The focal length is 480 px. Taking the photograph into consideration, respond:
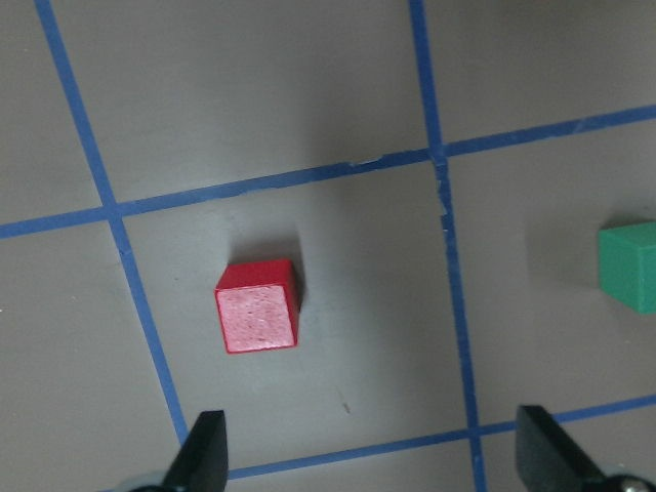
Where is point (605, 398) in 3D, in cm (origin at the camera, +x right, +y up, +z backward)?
(23.3, -12.7, -40.2)

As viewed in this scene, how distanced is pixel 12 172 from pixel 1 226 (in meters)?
0.041

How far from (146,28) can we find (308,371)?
27.4 centimetres

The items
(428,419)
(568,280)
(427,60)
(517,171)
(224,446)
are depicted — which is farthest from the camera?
(428,419)

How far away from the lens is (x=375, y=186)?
344mm

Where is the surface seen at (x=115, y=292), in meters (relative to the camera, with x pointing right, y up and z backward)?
(-0.162, -0.034, -0.358)

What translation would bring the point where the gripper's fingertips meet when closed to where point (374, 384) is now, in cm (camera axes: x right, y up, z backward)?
(2.3, -5.5, -22.9)

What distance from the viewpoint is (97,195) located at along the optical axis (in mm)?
338

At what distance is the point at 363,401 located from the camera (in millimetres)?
393

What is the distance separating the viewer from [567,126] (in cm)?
33.9

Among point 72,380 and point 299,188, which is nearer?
point 299,188

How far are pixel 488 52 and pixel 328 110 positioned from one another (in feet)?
0.378

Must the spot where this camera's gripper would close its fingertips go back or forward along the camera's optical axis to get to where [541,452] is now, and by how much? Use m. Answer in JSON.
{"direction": "back", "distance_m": 0.033}

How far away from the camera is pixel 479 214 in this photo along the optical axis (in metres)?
0.354

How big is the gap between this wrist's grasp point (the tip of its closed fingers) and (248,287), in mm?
168

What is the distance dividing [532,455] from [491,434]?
0.302 metres

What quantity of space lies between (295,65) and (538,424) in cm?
26.9

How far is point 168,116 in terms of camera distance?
325 millimetres

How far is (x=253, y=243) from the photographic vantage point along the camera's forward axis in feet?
1.158

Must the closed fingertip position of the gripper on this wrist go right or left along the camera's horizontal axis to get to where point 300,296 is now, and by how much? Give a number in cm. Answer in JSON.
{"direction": "left", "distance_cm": 3.5}

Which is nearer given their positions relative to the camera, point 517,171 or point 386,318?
point 517,171

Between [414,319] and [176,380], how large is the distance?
196mm

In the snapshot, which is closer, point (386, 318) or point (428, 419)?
point (386, 318)

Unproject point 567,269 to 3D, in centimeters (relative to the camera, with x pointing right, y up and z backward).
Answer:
(18.3, -1.6, -36.9)

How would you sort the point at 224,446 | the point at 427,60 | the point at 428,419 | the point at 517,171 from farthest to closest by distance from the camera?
the point at 428,419, the point at 517,171, the point at 427,60, the point at 224,446

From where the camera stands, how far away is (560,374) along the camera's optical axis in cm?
39.4

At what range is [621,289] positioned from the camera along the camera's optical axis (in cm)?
34.2
